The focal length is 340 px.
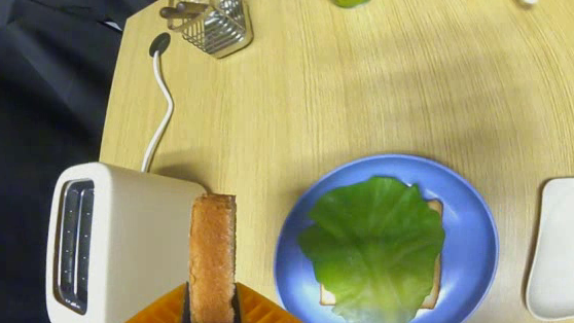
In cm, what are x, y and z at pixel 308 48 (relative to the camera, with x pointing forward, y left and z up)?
(39.5, -3.1, 15.7)

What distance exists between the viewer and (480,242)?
9.58 inches

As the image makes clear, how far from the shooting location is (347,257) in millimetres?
280

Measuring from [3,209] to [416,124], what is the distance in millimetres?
842

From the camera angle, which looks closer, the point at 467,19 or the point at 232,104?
the point at 467,19

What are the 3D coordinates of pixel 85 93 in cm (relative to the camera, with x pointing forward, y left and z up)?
(83.8, 57.8, 23.2)

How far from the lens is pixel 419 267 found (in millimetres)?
253

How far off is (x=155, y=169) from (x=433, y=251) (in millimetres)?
396

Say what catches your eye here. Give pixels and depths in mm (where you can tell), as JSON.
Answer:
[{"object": "blue plate", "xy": [475, 230], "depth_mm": 249}, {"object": "table", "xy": [368, 75], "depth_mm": 349}, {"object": "white toaster", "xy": [107, 251], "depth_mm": 246}, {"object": "wire holder", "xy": [214, 14]}, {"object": "leafy greens", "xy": [373, 251], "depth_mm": 270}]

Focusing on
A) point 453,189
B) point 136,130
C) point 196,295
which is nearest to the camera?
point 196,295

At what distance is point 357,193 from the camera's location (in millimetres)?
300

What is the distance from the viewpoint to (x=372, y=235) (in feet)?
0.901

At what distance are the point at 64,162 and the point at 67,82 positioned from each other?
10.62 inches

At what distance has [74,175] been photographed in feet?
0.964

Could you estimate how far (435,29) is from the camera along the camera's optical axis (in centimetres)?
31.8

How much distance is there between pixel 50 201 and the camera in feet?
2.275

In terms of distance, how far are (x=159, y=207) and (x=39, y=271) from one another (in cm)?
60.0

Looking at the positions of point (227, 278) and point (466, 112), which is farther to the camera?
point (466, 112)
